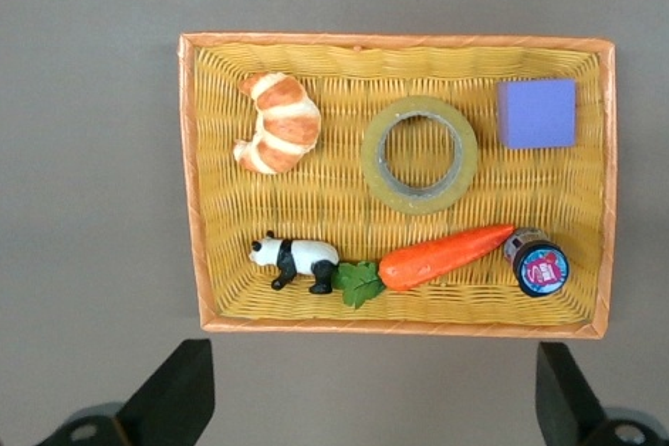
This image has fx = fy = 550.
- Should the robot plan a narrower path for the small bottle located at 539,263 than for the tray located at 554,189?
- Yes.
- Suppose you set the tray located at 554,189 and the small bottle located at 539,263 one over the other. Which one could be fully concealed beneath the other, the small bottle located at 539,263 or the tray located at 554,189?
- The small bottle.
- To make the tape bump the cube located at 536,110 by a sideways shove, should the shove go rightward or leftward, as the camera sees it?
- Rightward.
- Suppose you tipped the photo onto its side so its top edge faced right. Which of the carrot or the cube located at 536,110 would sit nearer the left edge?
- The carrot.
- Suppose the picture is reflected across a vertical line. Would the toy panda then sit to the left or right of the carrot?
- Right.
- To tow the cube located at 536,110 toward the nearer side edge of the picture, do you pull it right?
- Yes.
